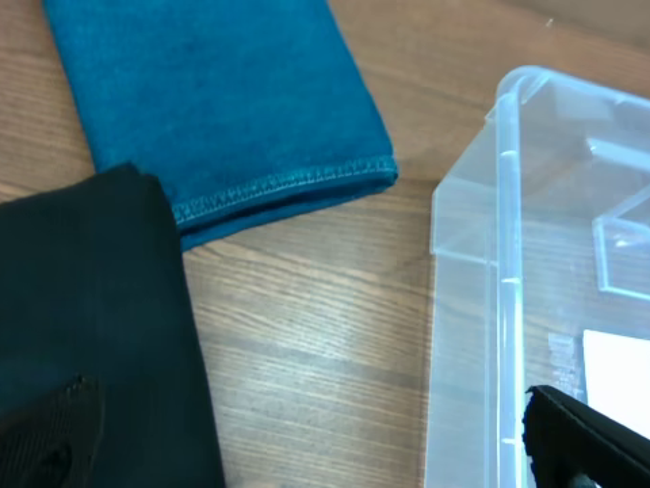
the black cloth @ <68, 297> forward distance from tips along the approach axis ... 14.7 cm
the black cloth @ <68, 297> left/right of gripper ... left
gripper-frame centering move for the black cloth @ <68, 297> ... left 14.3 cm, down 6.9 cm
